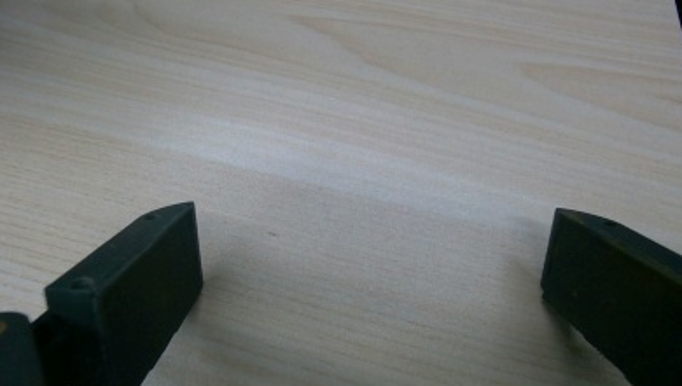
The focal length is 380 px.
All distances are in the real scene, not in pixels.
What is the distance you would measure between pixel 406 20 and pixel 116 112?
0.119 m

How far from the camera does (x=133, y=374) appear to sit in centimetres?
6.0

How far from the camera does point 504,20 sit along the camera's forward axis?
160 mm

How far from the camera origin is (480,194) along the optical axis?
0.119 meters

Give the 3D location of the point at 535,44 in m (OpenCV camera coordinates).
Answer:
(0.078, -0.060, 0.153)

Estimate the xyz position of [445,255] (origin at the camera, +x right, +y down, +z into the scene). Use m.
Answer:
(0.030, 0.018, 0.109)

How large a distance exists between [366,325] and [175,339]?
0.152ft

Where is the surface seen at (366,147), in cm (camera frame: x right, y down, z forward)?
(0.8, -1.5, 12.7)

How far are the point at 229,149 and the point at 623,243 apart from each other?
0.107 m

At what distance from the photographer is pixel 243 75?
142 mm

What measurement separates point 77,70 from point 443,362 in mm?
162

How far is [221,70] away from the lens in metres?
0.144

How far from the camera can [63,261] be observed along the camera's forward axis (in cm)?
10.5

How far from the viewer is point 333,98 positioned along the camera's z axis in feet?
0.451

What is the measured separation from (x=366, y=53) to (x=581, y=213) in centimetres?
10.0

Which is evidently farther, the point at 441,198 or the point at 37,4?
the point at 37,4

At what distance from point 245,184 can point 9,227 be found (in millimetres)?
71

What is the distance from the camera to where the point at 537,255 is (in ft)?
0.358

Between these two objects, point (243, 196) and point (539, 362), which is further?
point (243, 196)

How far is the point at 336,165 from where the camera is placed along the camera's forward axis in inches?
4.86

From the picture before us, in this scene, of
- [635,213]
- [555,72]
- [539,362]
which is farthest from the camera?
[555,72]

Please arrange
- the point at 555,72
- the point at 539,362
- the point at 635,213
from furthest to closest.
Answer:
1. the point at 555,72
2. the point at 635,213
3. the point at 539,362
